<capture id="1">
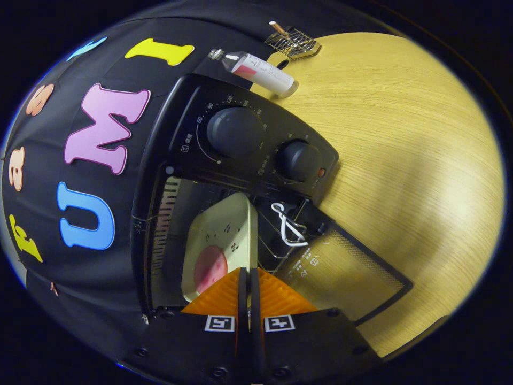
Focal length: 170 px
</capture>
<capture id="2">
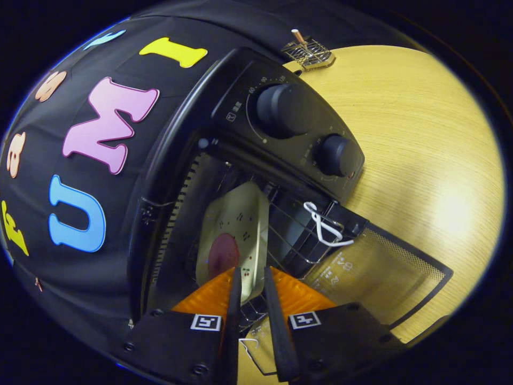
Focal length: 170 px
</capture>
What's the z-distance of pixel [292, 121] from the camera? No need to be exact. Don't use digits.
eighty-three millimetres
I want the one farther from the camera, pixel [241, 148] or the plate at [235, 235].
the plate at [235, 235]
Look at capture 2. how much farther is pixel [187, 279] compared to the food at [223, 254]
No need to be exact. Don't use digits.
seventy-seven millimetres
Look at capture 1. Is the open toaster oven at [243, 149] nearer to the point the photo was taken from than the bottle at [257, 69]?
yes
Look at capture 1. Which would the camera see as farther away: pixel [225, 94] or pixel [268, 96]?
pixel [268, 96]
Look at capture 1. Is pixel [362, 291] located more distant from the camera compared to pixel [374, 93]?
no
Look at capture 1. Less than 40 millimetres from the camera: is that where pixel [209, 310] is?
no
